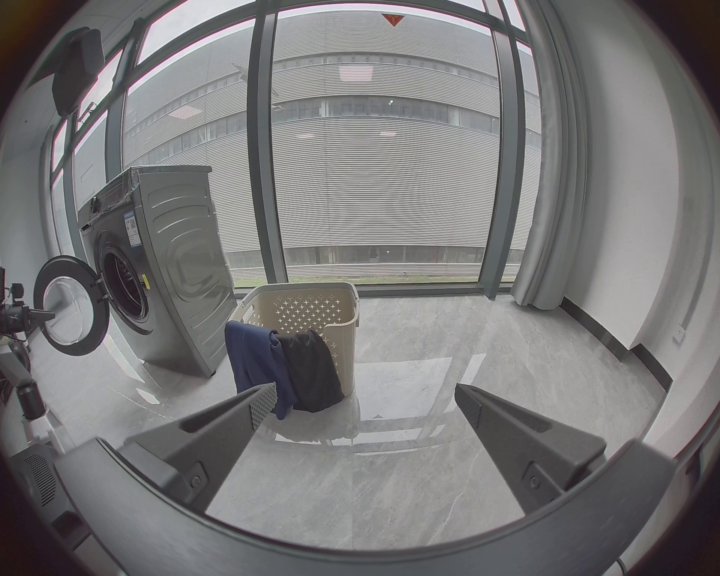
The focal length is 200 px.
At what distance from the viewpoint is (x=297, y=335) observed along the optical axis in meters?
0.482

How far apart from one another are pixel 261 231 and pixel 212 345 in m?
0.657

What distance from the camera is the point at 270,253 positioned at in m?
1.077

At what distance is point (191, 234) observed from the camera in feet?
1.923

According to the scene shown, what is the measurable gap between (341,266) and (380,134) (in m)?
0.859

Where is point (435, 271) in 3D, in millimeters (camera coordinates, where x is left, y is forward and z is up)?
(-543, 1354, 114)

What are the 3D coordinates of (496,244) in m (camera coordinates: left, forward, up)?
(-0.927, 1.153, 0.291)

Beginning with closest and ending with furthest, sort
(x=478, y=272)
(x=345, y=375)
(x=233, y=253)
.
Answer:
1. (x=345, y=375)
2. (x=233, y=253)
3. (x=478, y=272)

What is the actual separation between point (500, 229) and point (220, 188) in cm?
184.7

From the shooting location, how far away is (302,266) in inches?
51.08

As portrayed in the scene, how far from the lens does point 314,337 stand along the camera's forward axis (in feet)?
1.595

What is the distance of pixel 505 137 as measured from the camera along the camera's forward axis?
2.819 ft

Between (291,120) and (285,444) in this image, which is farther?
(291,120)

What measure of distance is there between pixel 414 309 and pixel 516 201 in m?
0.946

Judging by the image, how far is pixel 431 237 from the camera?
48.57 inches

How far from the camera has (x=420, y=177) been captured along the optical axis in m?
1.049

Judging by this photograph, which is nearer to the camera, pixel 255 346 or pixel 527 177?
pixel 255 346

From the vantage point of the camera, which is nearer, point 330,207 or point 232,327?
point 232,327

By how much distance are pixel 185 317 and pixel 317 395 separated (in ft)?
1.843

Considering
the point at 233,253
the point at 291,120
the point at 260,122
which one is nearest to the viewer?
the point at 260,122

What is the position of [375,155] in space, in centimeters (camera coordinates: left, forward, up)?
(-8.4, 98.5, 75.8)

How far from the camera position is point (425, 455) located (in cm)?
45.5

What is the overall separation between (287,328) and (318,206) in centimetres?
74.7
